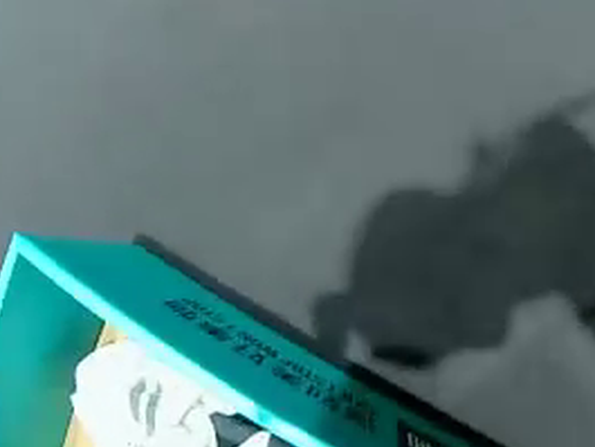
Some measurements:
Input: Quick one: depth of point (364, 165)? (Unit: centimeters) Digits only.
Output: 33.8
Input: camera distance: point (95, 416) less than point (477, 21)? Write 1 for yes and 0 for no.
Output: 1
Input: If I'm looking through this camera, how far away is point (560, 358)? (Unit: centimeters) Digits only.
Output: 29.6
